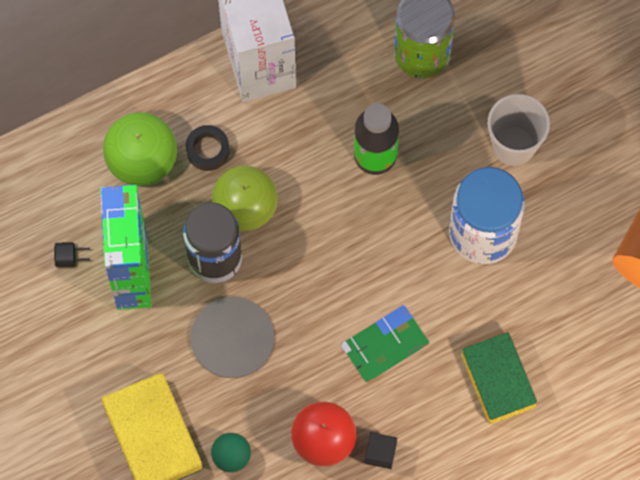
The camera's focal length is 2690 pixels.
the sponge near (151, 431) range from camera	3.0 m.
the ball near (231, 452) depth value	2.9 m.
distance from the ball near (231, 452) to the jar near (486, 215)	0.4 m.
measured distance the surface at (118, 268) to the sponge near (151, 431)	0.2 m.
